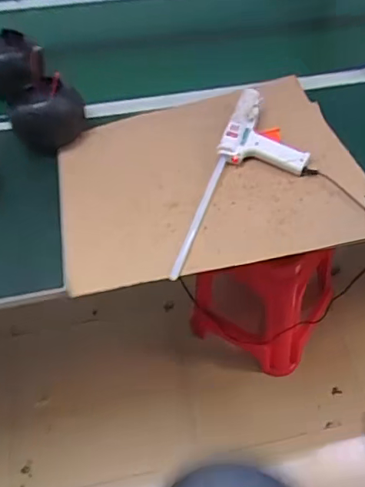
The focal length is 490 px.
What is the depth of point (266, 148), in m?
0.89
